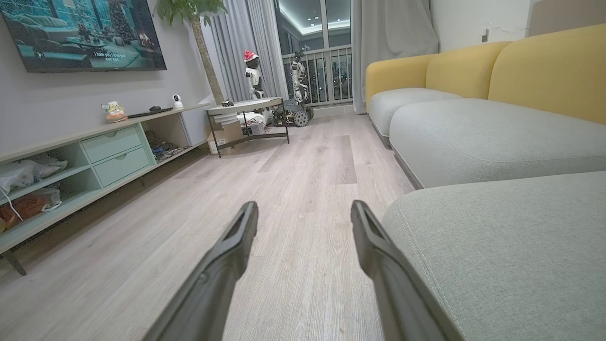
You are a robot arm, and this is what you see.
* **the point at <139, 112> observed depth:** 2.07 m
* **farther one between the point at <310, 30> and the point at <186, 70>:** The point at <310, 30>
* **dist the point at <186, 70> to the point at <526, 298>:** 3.18 m
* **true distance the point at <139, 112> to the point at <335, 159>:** 1.76 m
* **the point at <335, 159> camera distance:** 1.82 m
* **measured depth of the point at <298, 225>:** 1.07 m
